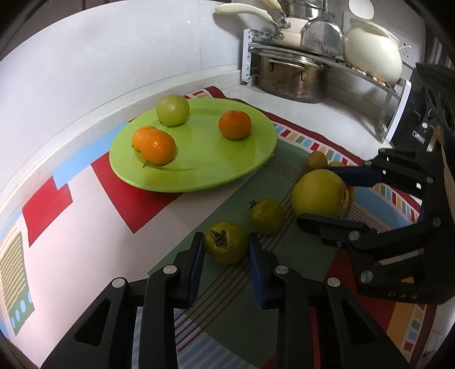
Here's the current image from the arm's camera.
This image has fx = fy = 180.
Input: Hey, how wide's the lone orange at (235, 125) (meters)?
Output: 0.042 meters wide.
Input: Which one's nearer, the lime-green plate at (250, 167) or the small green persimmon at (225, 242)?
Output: The small green persimmon is in front.
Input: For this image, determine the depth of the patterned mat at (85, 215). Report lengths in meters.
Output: About 0.146 meters.
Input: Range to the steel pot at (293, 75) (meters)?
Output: About 0.303 meters.
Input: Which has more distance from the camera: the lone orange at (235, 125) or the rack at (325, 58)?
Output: Probably the rack.
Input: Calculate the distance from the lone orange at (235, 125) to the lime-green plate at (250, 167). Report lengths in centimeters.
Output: It's about 6.9 centimeters.
